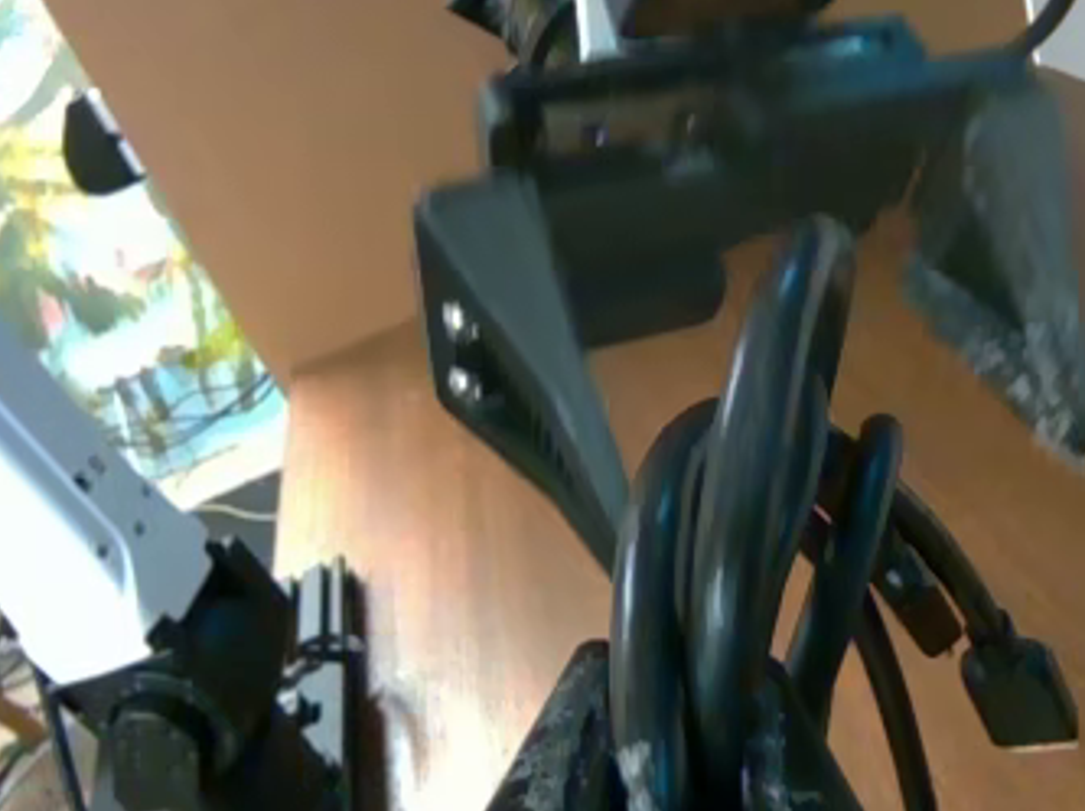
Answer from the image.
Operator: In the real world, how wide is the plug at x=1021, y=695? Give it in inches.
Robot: It measures about 0.6 in.
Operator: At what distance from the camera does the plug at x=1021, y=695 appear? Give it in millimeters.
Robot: Its depth is about 173 mm.
